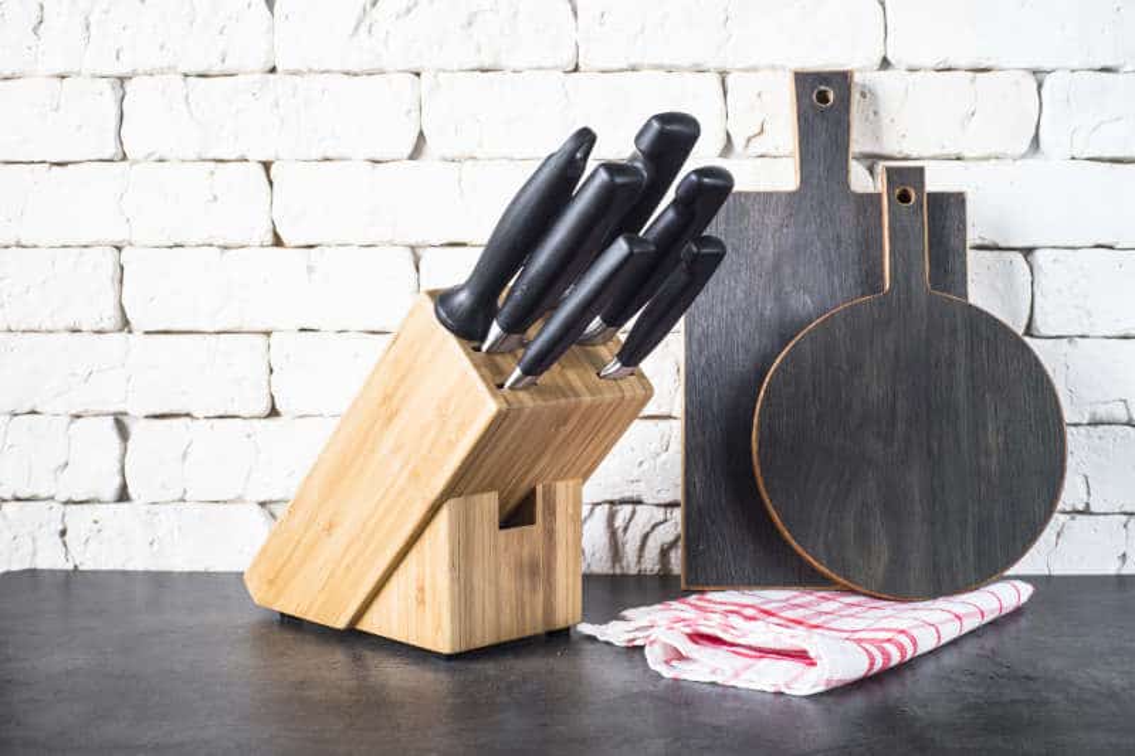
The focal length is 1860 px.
[request] How long is the rectangular cutting board at (763, 318)? Use metres. A rough figure will do.
[reply] 0.35
[request] Let's figure out how wide the rectangular cutting board at (763, 318) is. Use metres. A rough figure will do.
[reply] 0.18
[request] Is the round cutting board at (910, 431)'s width bigger than 0.1m? Return a boolean.
[reply] True
